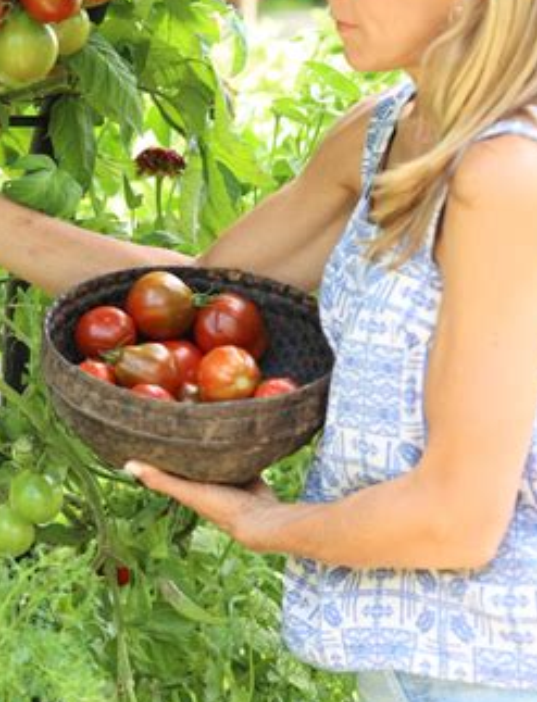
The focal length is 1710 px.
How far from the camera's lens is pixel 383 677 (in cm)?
154

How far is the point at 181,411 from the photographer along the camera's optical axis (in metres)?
1.43

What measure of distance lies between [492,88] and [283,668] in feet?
2.95

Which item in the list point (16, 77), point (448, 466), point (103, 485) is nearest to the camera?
point (448, 466)

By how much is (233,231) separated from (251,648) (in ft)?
1.74

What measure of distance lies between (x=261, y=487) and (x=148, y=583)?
1.14ft

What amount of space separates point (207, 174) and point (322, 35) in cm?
98

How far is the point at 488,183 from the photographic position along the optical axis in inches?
52.9

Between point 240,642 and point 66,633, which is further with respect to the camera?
point 240,642

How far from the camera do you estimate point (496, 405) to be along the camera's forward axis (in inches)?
53.4

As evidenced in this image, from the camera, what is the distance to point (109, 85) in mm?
1777

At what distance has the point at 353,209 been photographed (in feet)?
5.74

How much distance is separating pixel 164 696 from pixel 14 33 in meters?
0.86

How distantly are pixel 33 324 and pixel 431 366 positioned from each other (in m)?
0.55

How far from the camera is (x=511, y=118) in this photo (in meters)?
1.39

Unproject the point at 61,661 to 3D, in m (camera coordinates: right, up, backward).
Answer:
(-0.18, -0.28, -1.54)

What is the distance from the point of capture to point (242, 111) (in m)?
3.13

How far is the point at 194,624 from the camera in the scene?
1.95 meters

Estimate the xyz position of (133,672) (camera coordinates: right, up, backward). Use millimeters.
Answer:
(-154, -365, -1967)

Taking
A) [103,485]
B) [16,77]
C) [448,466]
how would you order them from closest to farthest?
1. [448,466]
2. [16,77]
3. [103,485]

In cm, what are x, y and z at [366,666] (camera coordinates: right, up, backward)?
(8, -27, -151)

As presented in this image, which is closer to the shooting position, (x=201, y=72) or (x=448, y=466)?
(x=448, y=466)
